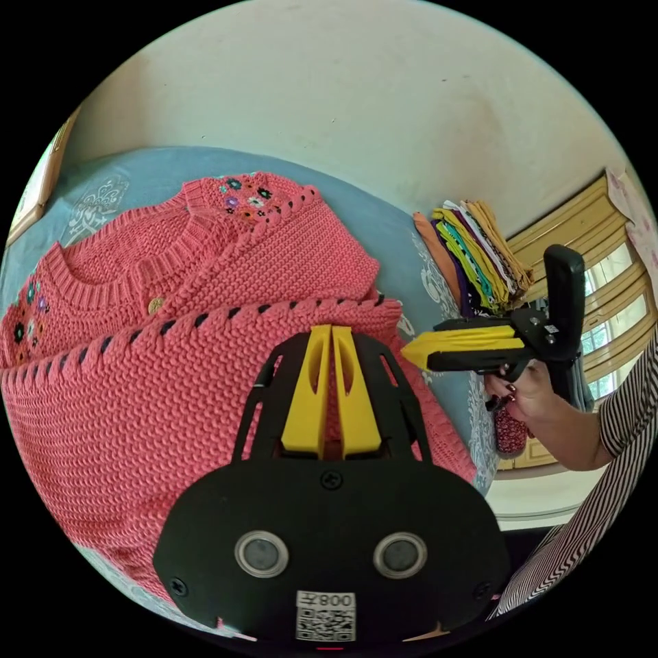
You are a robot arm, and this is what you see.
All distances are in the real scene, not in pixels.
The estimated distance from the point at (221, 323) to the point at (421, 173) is 79.6 centimetres.
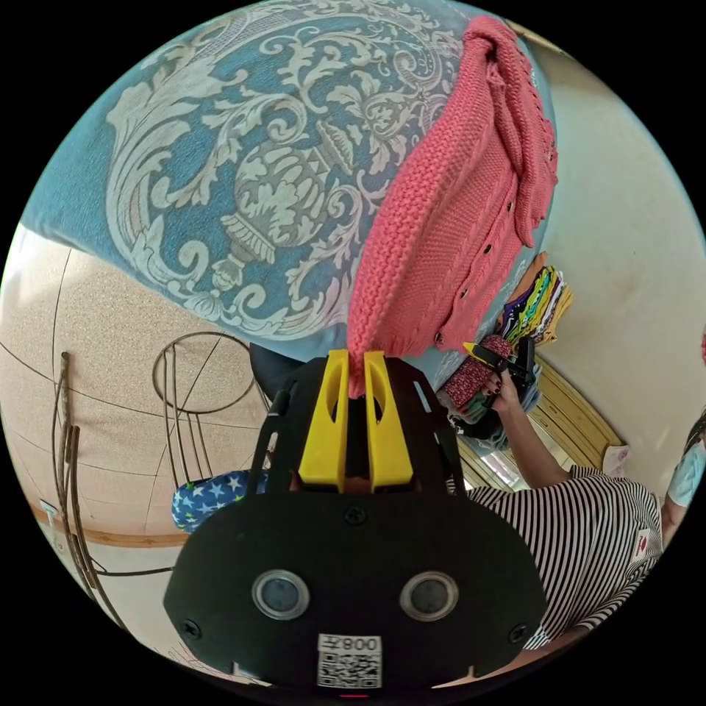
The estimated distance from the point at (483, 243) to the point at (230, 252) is 41.1 centimetres.
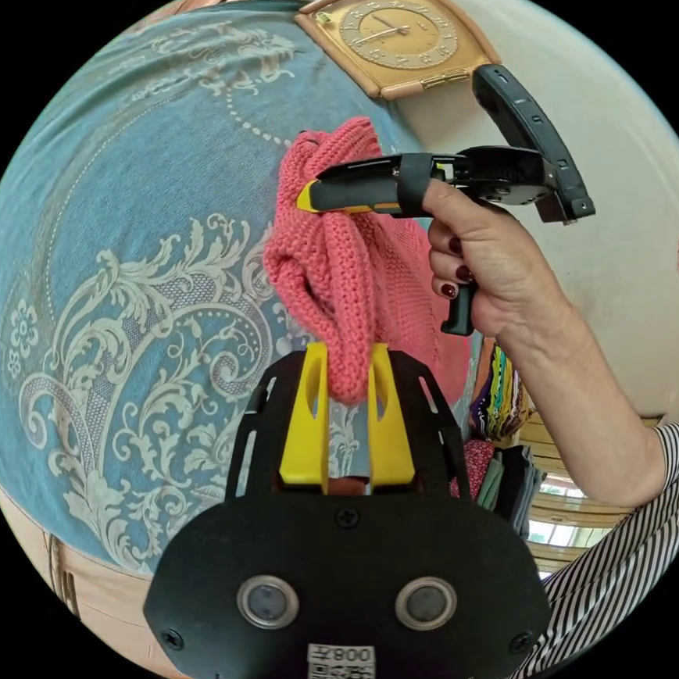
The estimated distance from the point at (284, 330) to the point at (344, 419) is 18.3 centimetres.
